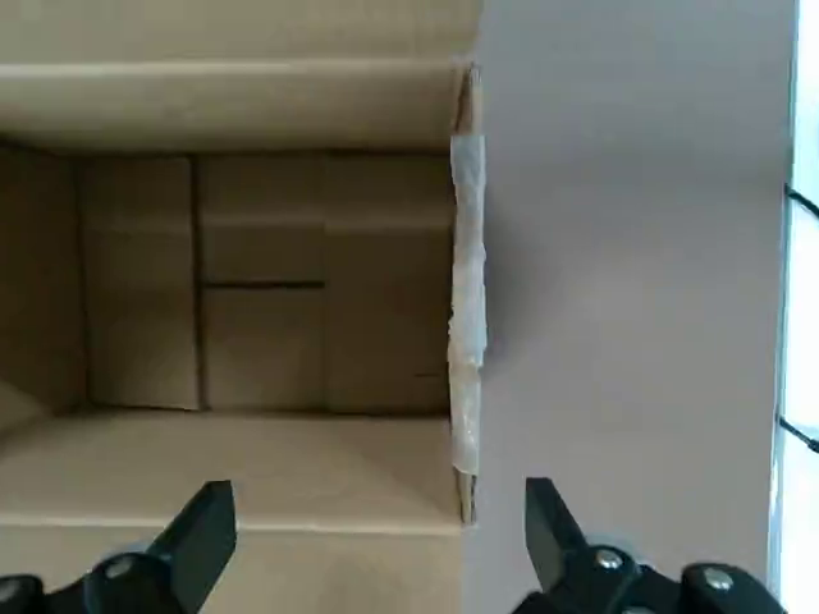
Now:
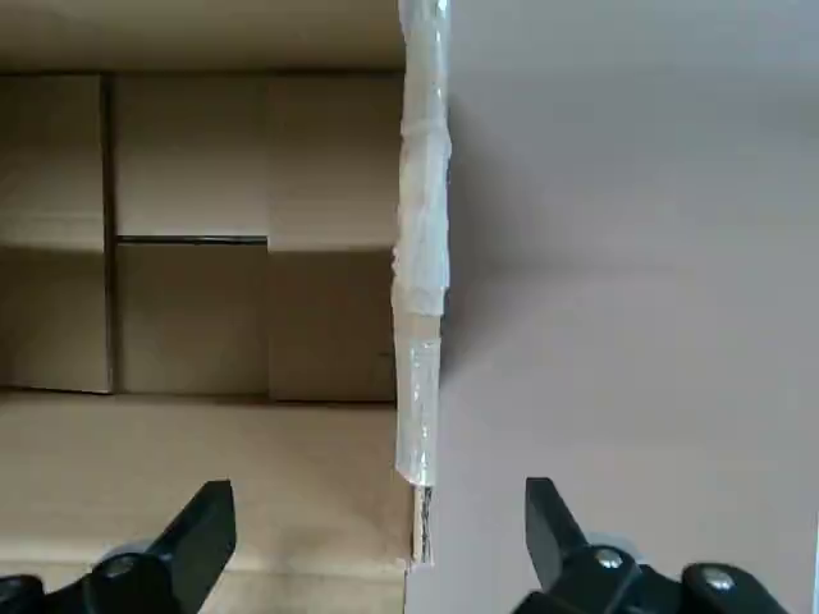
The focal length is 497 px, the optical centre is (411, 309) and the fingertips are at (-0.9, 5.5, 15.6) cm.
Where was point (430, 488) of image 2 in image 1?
[476, 476]
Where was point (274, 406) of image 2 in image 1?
[335, 417]
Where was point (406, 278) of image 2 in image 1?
[458, 341]
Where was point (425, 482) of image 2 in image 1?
[473, 472]
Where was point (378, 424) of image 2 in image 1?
[421, 431]
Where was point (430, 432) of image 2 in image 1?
[475, 439]
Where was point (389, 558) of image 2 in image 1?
[443, 522]
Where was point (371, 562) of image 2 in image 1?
[428, 525]
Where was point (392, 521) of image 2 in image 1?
[442, 495]
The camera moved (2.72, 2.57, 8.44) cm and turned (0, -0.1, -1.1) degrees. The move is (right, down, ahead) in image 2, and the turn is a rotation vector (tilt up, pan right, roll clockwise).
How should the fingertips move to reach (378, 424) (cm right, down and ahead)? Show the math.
Match in image 1: (421, 431)
Lens distortion: small
Corrected for the turn = (421, 431) rotated by (0, 0.1, 1.1) degrees = (420, 431)
Disparity in x = 420 - 378 = 42 px
Pixels from centre = 420 - 411 = 9 px
Depth = (focal length * move right - pixels from centre * move ahead) / disparity = (497 * 2.72 - 9 * 8.44) / 42 = (1351.84 - 75.96) / 42 = 1275.88 / 42 = 30.4 cm
Right of the camera = (x - centre x) * depth / focal length = (378 - 411) * 30.4 / 497 = -2.0 cm
Down from the camera = (y - centre y) * depth / focal length = (424 - 309) * 30.4 / 497 = 7.0 cm
Offset = (right, down, depth) - fingertips = (-2.0, 7.0, 30.4) - (-0.9, 5.5, 15.6) = (-1.1, 1.5, 14.8) cm
Would closing now pinch that exact spot? no
